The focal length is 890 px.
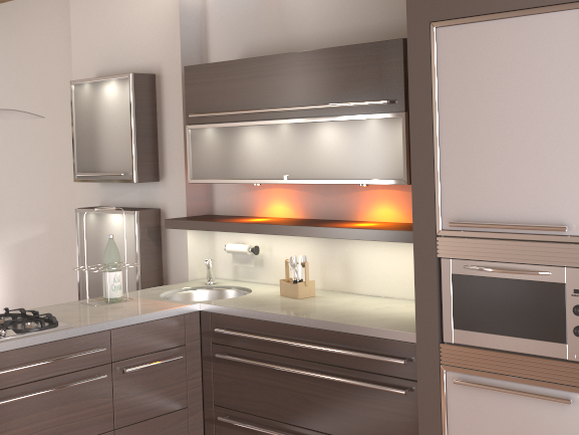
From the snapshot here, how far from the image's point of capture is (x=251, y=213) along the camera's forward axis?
4.73m

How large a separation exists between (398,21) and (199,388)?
75.8 inches

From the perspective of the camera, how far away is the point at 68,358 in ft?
12.1

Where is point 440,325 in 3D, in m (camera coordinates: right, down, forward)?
(0.55, 0.39, 3.23)

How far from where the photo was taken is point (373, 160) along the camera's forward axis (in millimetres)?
3733

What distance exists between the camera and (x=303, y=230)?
4061mm

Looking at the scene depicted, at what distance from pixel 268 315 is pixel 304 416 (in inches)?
17.6

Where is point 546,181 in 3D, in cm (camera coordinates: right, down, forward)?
(84, -12, 287)

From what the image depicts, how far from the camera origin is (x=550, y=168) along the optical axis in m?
2.86

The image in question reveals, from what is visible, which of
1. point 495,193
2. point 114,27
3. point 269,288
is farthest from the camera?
point 114,27

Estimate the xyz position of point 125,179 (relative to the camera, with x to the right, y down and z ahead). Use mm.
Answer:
(-898, -212, 4954)

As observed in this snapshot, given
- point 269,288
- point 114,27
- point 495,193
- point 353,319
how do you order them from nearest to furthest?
point 495,193 → point 353,319 → point 269,288 → point 114,27

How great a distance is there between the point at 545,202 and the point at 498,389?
2.17ft

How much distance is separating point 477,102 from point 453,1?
0.37 m

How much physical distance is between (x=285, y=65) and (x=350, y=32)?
375 millimetres

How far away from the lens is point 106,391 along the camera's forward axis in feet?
12.7

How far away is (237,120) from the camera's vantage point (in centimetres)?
429

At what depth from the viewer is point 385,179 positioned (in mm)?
3698

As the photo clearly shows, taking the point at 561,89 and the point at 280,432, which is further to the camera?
the point at 280,432

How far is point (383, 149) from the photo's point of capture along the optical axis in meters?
3.69

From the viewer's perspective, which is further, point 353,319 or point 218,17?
point 218,17

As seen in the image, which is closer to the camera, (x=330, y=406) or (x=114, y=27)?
(x=330, y=406)

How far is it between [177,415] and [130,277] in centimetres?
110
